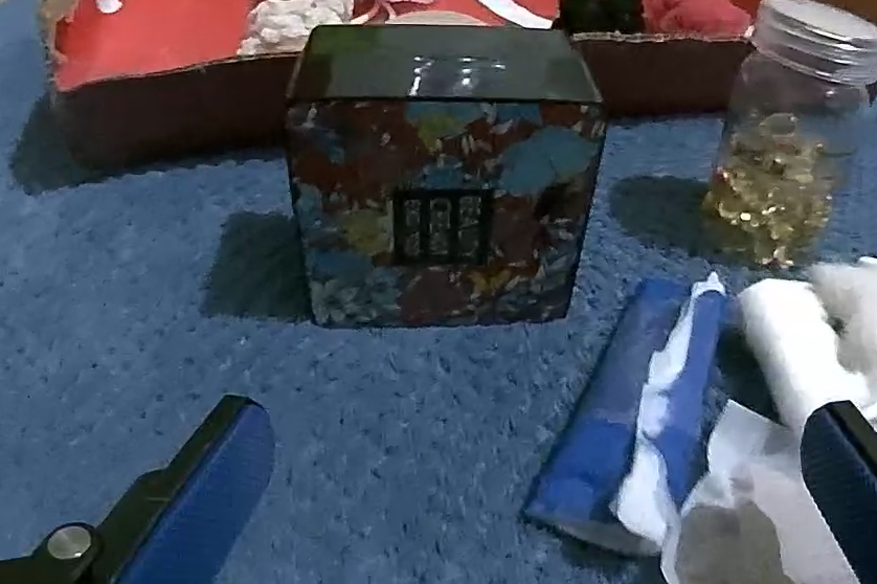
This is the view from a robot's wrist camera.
- white roll pixel: (796,350)
- true width of the dark patterned tin at (446,182): 67 millimeters
